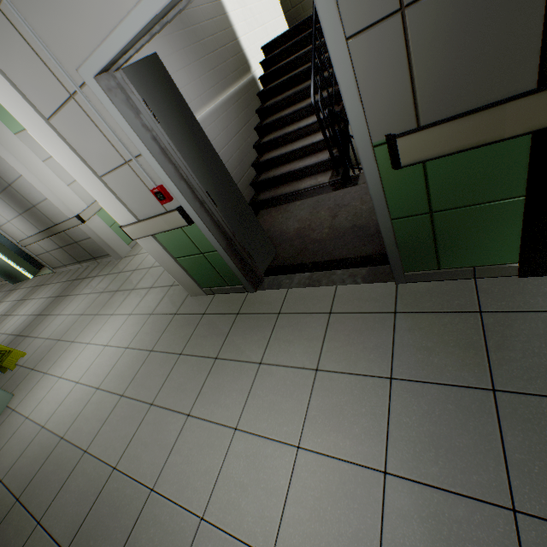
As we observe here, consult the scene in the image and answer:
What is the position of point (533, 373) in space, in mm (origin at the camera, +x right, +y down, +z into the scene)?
(1333, 510, 1400)

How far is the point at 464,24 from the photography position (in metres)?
1.06

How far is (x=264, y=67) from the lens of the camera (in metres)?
4.97

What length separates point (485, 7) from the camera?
1017 millimetres

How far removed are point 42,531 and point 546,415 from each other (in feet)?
11.1

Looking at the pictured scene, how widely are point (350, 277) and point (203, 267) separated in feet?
4.99

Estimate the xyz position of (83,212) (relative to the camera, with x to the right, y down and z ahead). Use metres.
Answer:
(-3.67, -1.18, 5.27)

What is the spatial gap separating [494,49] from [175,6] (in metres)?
1.49

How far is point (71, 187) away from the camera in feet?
17.0

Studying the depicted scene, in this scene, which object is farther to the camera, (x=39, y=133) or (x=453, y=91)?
(x=39, y=133)

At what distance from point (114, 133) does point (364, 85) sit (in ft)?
5.67

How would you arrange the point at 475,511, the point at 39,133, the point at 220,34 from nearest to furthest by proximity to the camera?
the point at 475,511 → the point at 39,133 → the point at 220,34

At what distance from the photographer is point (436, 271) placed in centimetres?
197

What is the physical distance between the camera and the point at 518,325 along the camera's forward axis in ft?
5.19

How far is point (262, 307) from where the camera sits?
107 inches

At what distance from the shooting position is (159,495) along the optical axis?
186cm

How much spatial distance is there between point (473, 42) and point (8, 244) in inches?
458

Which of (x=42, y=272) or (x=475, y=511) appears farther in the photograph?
(x=42, y=272)

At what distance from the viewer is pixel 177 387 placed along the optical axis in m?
2.48

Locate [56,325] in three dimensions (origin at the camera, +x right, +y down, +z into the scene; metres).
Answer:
(-3.90, 0.93, 4.92)

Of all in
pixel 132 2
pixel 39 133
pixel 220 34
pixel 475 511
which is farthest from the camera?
pixel 220 34

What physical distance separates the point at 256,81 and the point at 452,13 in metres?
4.55
